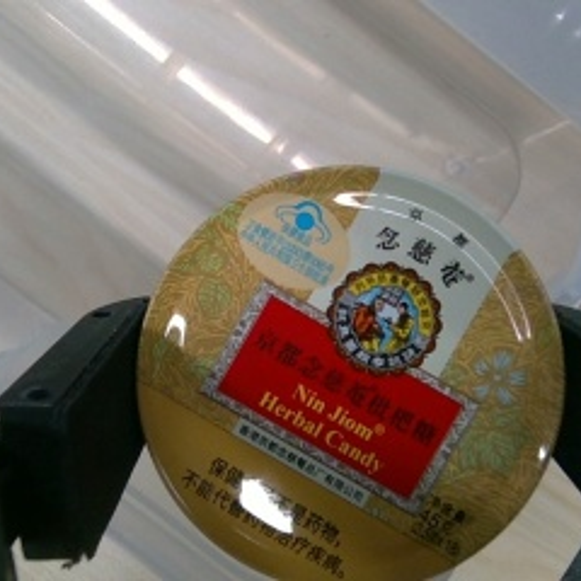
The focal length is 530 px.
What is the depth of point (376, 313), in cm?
7.3
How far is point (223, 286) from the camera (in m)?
0.07
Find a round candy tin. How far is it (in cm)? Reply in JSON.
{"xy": [349, 352], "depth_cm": 7.3}
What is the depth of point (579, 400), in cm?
7.9
